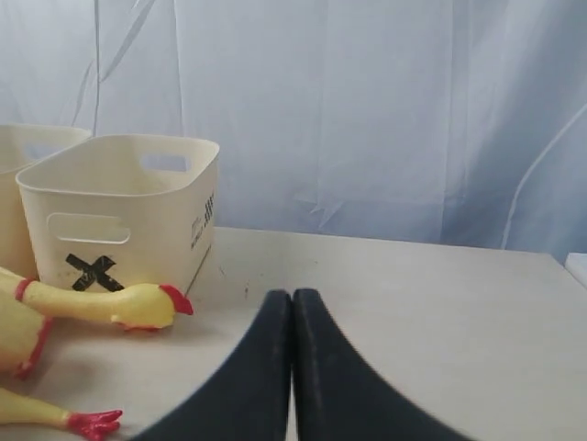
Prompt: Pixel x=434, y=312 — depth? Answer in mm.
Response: 521 mm

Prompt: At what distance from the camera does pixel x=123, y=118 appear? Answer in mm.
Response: 808 mm

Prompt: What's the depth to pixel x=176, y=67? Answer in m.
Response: 0.763 m

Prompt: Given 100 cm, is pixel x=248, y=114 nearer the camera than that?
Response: yes

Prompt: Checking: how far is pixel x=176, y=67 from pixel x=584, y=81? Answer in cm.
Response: 64.4 cm

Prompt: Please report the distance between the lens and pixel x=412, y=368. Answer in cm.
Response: 43.2 cm

